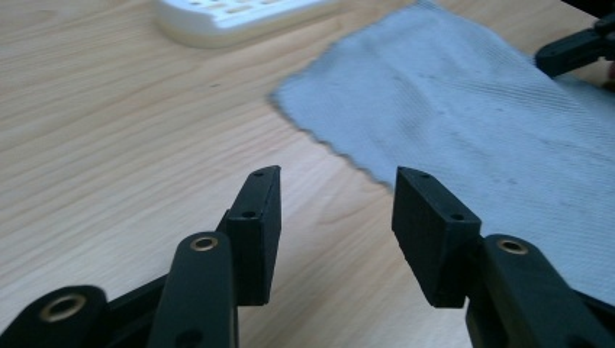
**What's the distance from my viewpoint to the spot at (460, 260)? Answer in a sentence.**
The camera sees the spot at (460, 260) at a depth of 7.3 centimeters.

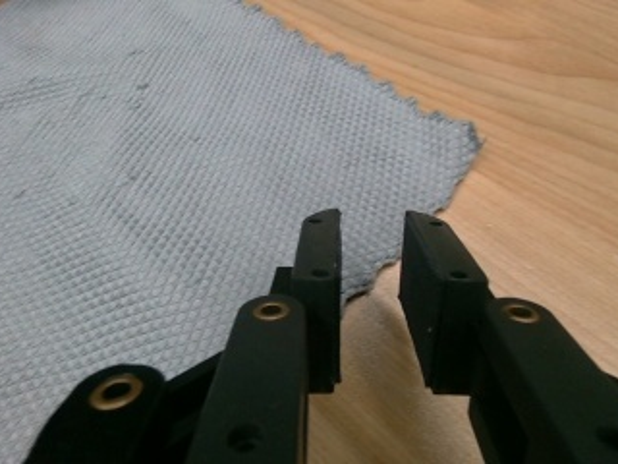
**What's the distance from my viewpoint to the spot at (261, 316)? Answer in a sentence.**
The camera sees the spot at (261, 316) at a depth of 6.8 centimeters.

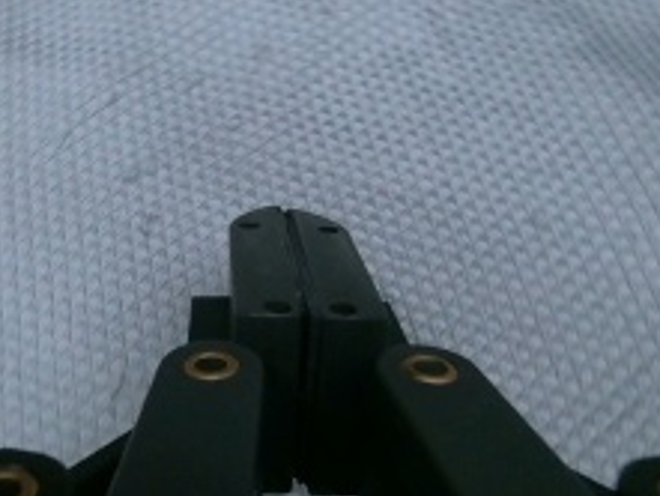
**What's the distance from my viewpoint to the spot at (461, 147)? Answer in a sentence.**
The camera sees the spot at (461, 147) at a depth of 13.8 centimeters.

